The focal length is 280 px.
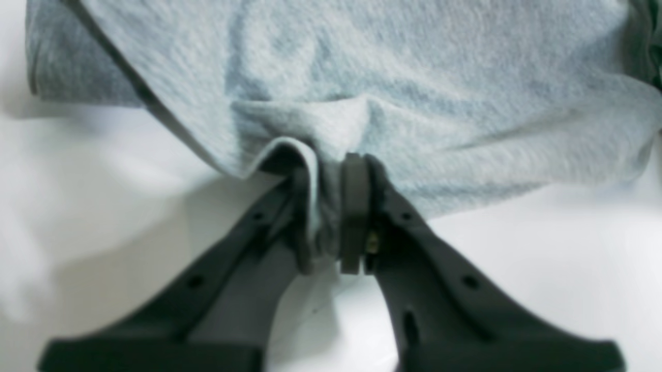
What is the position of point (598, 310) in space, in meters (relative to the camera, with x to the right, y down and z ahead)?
(0.132, 0.061, 0.139)

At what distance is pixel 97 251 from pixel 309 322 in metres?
0.079

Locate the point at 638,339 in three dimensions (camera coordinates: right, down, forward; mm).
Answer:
(154, 77, 139)

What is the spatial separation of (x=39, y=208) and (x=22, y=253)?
0.60 inches

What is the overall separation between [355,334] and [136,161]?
0.354 ft

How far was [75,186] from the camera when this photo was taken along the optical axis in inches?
3.88

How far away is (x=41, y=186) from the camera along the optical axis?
9.6 centimetres

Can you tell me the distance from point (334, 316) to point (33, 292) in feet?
0.334

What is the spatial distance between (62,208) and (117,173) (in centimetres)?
2.0

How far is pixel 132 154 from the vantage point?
0.106 metres

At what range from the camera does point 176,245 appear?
4.03 inches

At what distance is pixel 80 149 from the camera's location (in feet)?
0.334

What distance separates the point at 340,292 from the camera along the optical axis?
11.3 centimetres

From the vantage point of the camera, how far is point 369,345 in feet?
0.366

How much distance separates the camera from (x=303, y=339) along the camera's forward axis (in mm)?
106

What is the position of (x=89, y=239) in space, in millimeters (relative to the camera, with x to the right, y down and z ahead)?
(-86, 18, 96)

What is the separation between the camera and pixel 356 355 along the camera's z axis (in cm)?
10.9
